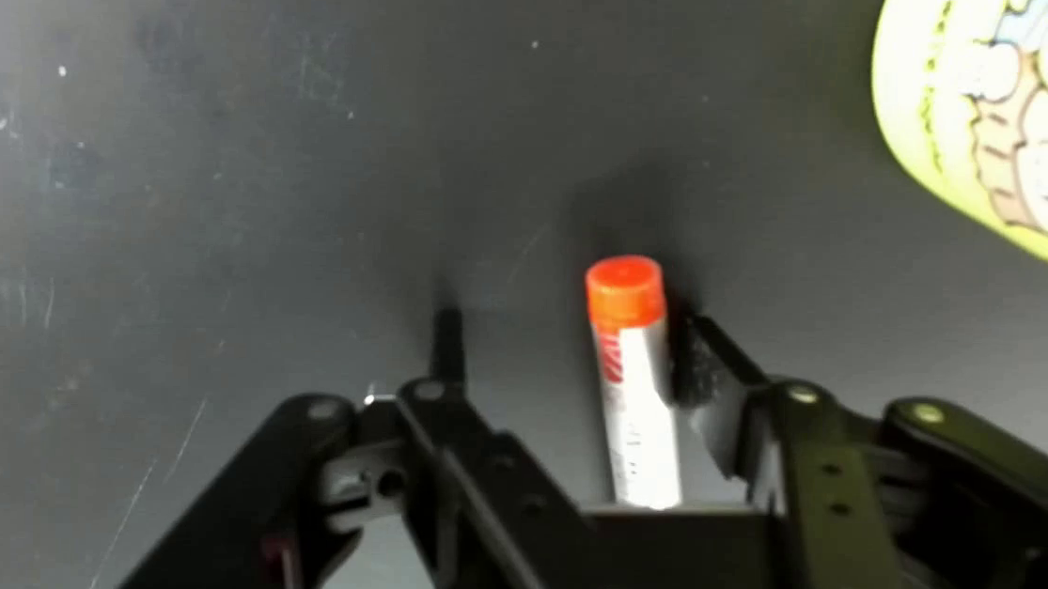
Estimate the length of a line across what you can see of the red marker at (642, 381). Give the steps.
Physical size: about 1.6 cm
Opposite edges: (601, 386), (670, 379)
Size in pixels = sqrt((670 - 601)^2 + (386 - 379)^2) = 69 px
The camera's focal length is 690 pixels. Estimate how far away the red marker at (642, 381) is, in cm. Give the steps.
Distance = focal length * physical size / size in pixels = 690 * 1.6 / 69 = 16.0 cm
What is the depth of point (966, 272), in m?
0.165
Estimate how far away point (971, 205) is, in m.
0.123
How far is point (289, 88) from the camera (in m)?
0.141
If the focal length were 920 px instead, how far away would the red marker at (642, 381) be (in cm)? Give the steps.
Distance = focal length * physical size / size in pixels = 920 * 1.6 / 69 = 21.3 cm
